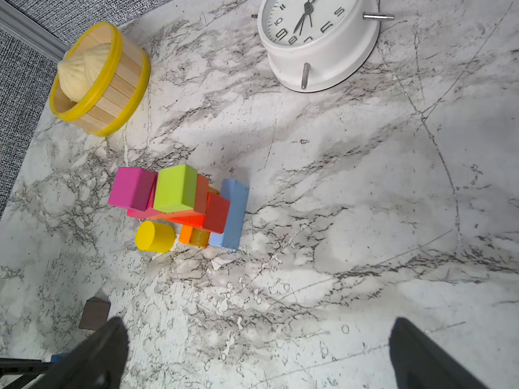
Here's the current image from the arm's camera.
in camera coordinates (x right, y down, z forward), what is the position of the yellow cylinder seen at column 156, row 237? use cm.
[-11.0, 5.6, 28.7]
